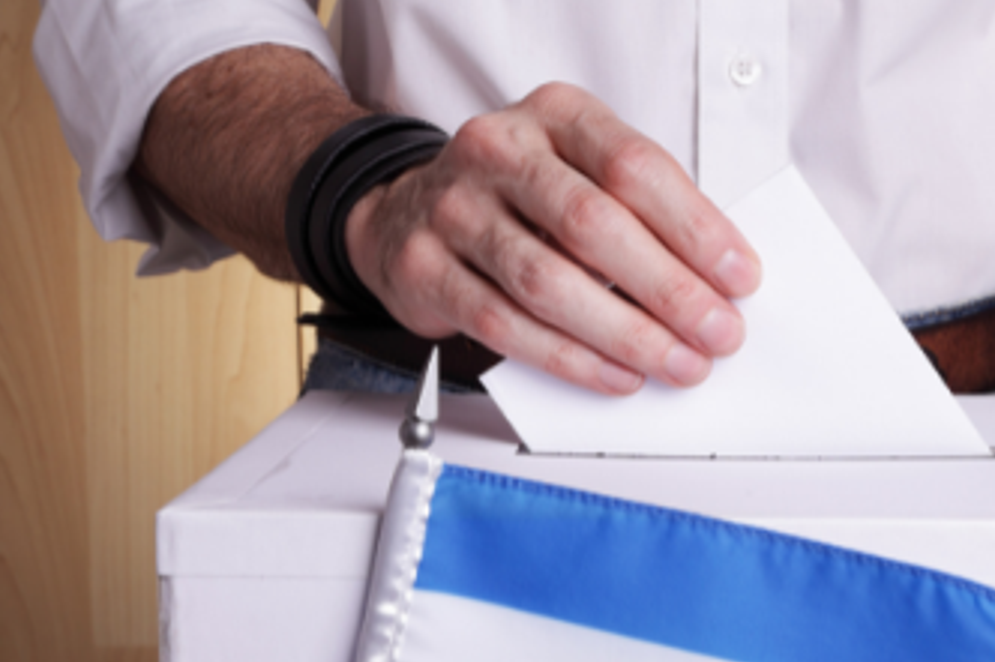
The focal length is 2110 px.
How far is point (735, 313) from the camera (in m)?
0.757
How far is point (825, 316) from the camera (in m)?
0.758
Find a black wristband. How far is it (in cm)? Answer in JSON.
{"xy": [343, 193], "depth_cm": 86.1}
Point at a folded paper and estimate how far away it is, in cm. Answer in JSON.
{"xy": [777, 372], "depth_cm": 77.3}
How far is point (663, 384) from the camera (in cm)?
78.3
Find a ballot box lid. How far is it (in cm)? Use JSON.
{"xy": [894, 510], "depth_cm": 70.8}
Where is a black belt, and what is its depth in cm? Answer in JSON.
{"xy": [945, 336], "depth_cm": 101.6}
